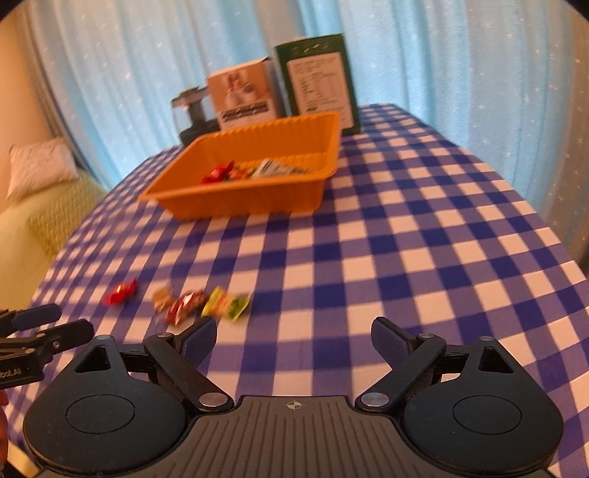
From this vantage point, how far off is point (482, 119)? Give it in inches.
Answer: 23.5 inches
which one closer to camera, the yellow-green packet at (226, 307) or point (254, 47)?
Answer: the yellow-green packet at (226, 307)
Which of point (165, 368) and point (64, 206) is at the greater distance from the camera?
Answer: point (64, 206)
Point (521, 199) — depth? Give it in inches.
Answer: 10.0 inches
